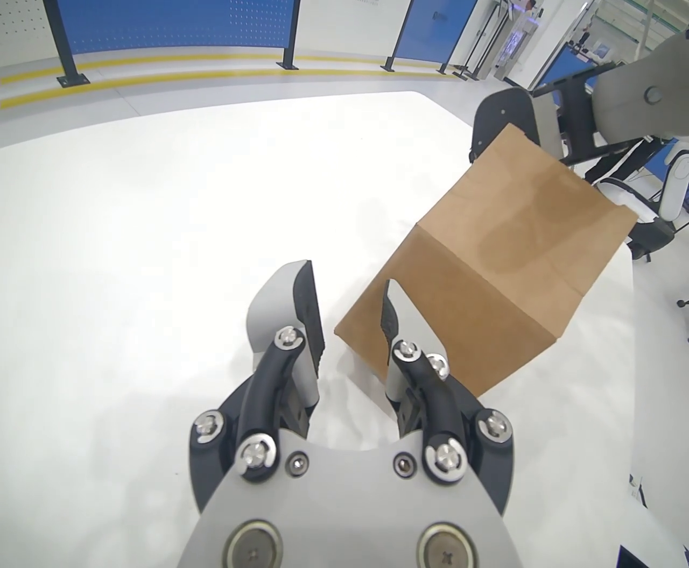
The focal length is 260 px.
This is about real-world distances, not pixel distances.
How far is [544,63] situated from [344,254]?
6.865 metres

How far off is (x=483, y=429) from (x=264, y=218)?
23.3 centimetres

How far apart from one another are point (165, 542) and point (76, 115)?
1860mm

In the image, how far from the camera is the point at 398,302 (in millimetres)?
111

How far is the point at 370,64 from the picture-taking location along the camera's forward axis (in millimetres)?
2711

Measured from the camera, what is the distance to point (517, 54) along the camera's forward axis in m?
4.602

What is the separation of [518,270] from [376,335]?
80 millimetres

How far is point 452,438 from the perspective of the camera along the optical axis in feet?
0.197

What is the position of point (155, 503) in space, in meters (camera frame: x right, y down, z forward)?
(-0.096, 0.107, 0.116)

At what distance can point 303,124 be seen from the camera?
0.361 meters

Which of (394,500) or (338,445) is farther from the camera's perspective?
(338,445)

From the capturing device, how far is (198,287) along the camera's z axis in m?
0.185

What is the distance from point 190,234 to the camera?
0.208 metres

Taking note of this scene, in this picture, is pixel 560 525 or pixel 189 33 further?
pixel 189 33

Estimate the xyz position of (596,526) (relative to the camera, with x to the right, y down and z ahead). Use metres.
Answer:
(0.185, 0.184, 0.165)

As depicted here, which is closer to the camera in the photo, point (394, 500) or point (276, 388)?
point (394, 500)

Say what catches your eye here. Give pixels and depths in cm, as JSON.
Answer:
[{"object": "carton", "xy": [499, 279], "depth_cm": 11.5}]

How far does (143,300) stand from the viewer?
168mm
